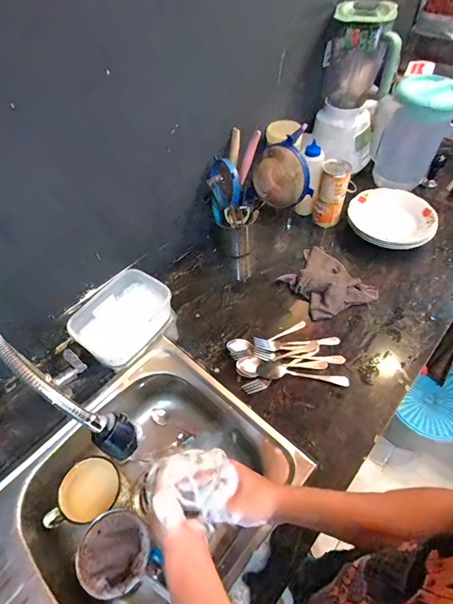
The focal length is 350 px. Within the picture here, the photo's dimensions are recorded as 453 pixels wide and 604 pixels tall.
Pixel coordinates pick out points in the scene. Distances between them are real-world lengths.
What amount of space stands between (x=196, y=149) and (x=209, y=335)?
16.12 inches

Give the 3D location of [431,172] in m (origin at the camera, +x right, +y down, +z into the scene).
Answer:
(0.656, -0.413, 1.104)

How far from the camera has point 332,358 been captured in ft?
2.323

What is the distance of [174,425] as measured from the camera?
77.0cm

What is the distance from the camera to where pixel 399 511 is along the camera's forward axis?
0.405 m

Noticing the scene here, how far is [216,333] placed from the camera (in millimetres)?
760

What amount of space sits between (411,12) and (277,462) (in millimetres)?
1419

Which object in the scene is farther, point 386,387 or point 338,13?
point 338,13

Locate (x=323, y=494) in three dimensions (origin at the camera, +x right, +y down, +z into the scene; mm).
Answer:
(125, 248, 444)

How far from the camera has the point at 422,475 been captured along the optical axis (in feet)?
4.532

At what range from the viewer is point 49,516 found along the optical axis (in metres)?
0.608

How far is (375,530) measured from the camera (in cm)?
40.3

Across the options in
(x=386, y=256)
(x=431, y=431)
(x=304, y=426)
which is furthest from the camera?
(x=431, y=431)

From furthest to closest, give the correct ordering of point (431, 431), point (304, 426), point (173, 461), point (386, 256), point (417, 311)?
point (431, 431) > point (386, 256) > point (417, 311) > point (304, 426) > point (173, 461)

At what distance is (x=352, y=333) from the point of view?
0.747m

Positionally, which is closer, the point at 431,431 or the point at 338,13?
the point at 338,13

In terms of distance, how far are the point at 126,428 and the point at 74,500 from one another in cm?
41.0

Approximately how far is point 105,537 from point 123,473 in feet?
0.457

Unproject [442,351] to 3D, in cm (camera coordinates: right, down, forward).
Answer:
(77.7, 17.7, 124.0)

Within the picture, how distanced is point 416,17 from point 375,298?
1.013 metres

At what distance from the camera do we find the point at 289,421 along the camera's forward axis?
0.639 metres

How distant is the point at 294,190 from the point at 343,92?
1.446ft

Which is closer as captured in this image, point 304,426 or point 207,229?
point 304,426
